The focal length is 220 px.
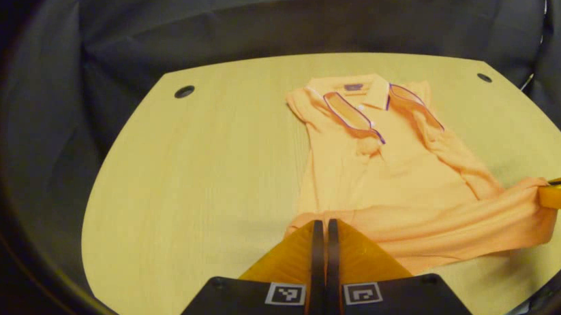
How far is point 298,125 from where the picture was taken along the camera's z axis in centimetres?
36.4

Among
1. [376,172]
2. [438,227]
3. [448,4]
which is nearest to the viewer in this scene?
[438,227]

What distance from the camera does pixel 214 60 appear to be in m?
0.620

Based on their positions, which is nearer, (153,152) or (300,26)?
(153,152)

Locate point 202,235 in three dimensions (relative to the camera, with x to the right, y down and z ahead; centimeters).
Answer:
(-10.5, 11.7, 25.7)

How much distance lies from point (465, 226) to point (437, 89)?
385 millimetres

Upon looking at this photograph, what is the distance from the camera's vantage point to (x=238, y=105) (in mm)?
435

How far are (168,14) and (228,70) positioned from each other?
0.312 metres

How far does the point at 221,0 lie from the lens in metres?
0.449

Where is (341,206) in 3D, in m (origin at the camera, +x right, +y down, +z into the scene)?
(0.071, 0.068, 0.247)

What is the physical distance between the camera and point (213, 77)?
55.1 centimetres

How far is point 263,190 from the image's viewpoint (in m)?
0.291

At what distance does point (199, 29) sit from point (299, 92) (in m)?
0.436

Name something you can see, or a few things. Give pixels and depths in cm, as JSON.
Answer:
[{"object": "pale wooden counter", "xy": [194, 189], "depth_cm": 30.8}]

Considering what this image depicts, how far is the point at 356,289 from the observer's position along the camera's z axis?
0.066m

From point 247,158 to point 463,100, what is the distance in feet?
1.588

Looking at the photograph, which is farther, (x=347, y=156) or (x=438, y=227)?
(x=347, y=156)

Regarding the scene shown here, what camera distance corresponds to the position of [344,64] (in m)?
0.507
